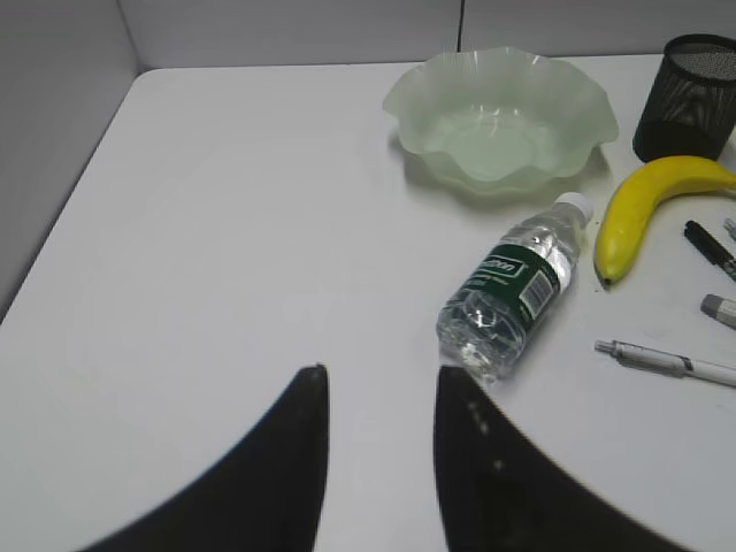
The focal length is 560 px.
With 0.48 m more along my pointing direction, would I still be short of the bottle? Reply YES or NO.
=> NO
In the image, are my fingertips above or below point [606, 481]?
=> above
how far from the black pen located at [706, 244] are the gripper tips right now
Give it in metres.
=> ~0.442 m
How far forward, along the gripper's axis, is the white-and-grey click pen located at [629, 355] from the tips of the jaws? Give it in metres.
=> ~0.250 m
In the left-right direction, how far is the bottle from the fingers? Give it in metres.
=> 0.073 m to the right
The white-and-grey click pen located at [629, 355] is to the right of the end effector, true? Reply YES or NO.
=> YES
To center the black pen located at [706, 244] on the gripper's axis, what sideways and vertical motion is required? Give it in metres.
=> 0.270 m to the right, then 0.084 m down
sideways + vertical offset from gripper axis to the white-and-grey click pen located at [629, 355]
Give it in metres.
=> 0.179 m to the right, then 0.135 m down
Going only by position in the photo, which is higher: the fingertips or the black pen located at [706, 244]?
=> the black pen located at [706, 244]
